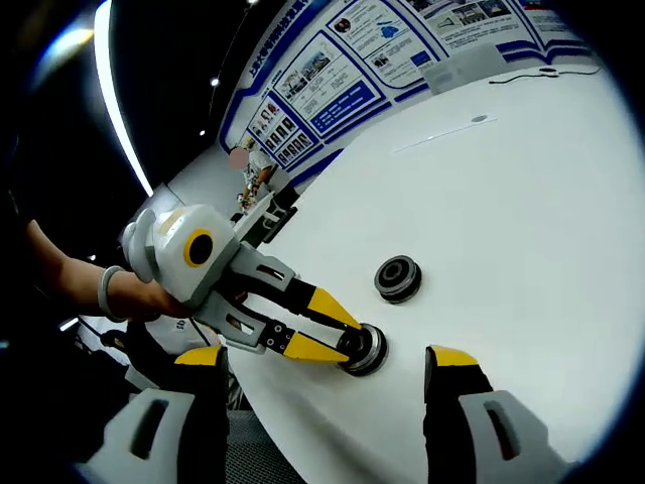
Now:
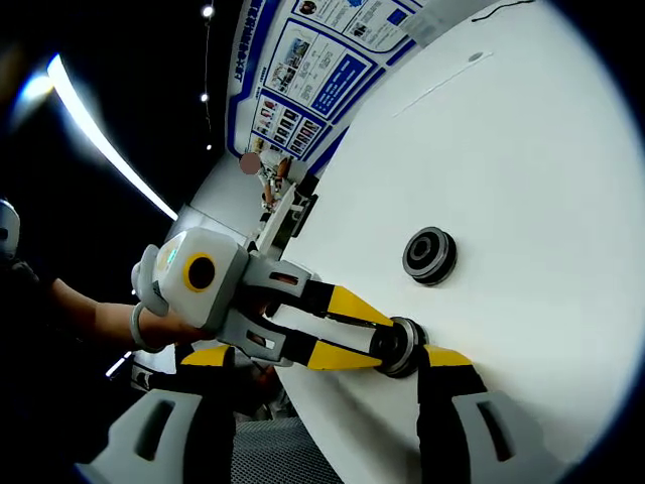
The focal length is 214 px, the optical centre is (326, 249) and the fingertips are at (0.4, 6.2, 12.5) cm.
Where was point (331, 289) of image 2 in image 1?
[312, 290]
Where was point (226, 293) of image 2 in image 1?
[214, 275]
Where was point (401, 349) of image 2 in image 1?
[365, 350]
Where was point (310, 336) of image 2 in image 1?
[288, 327]
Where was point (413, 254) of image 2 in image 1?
[385, 274]
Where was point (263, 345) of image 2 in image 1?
[242, 330]
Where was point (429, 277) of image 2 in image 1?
[395, 296]
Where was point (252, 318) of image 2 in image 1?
[233, 303]
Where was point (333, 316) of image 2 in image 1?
[309, 313]
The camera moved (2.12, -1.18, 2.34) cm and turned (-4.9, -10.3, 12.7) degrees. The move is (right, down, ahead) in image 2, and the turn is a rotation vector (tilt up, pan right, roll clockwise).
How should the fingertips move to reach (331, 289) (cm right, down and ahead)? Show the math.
Same point in image 1: (312, 290)
Lens distortion: small
With the camera's turn undone = (312, 290) rotated by (4.9, 10.3, -12.7) degrees = (358, 269)
Disparity in x = 358 - 331 = 27 px
Pixels from centre = 358 - 326 = 32 px
Depth = (focal length · move right - pixels from centre · move ahead) / disparity = (214 · 2.12 - 32 · 2.34) / 27 = (453.68 - 74.88) / 27 = 378.8 / 27 = 14.0 cm
Right of the camera = (x - centre x) · depth / focal length = (331 - 326) · 14.0 / 214 = 0.3 cm
Down from the camera = (y - centre y) · depth / focal length = (289 - 249) · 14.0 / 214 = 2.6 cm
Offset = (right, down, depth) - fingertips = (0.3, 2.6, 14.0) - (0.4, 6.2, 12.5) = (-0.1, -3.6, 1.5) cm
If I closed now, would that point be between the fingertips? no
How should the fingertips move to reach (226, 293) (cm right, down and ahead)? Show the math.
Same point in image 1: (214, 275)
Lens distortion: small
With the camera's turn undone = (214, 275) rotated by (4.9, 10.3, -12.7) degrees = (265, 274)
Disparity in x = 265 - 226 = 39 px
Pixels from centre = 265 - 326 = -61 px
Depth = (focal length · move right - pixels from centre · move ahead) / disparity = (214 · 2.12 - (-61) · 2.34) / 39 = (453.68 - (-142.74)) / 39 = 596.42 / 39 = 15.3 cm
Right of the camera ≈ -7.9 cm
Down from the camera ≈ 3.5 cm
Offset = (right, down, depth) - fingertips = (-7.9, 3.5, 15.3) - (0.4, 6.2, 12.5) = (-8.3, -2.7, 2.8) cm
If I closed now, would that point be between the fingertips? no
